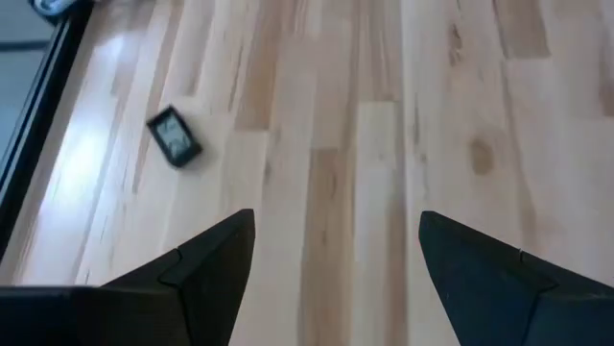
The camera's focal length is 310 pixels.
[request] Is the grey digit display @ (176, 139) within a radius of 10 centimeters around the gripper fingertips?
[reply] no
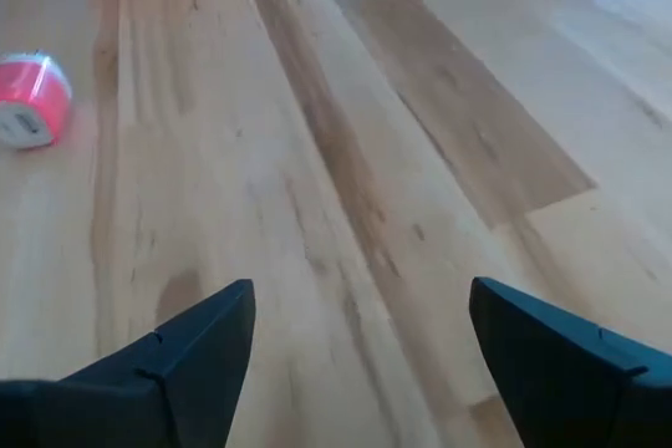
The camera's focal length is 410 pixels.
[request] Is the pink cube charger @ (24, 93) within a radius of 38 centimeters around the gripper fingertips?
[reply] yes
